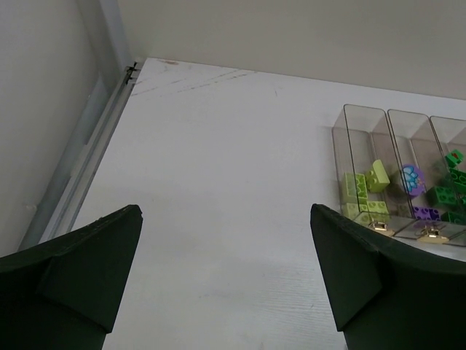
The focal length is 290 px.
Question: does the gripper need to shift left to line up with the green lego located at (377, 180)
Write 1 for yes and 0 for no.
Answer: 0

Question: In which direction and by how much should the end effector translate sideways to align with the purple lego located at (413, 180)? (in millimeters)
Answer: right by 301 millimeters

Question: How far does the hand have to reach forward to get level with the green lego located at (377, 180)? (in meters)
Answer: 0.21 meters

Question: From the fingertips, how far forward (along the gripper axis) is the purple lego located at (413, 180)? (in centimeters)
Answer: 21 centimeters

